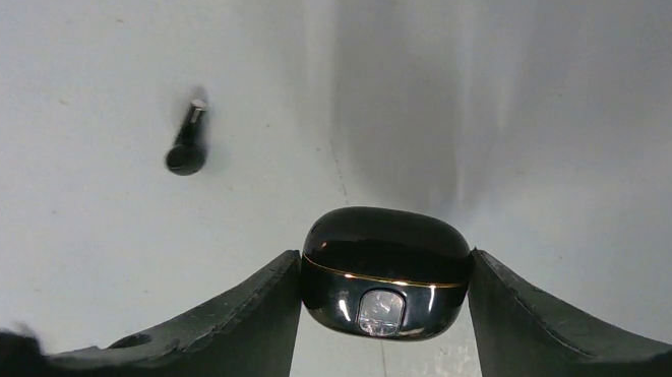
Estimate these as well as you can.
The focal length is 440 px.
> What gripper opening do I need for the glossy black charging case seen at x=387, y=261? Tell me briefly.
5.1 centimeters wide.
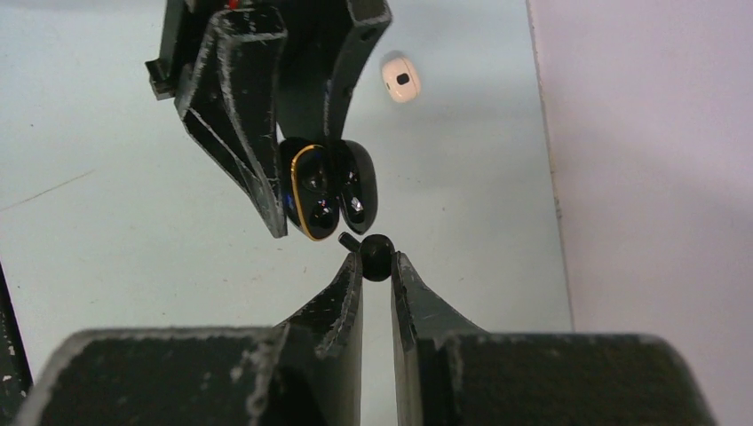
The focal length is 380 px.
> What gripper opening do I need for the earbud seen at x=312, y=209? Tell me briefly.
2.5 centimeters wide.
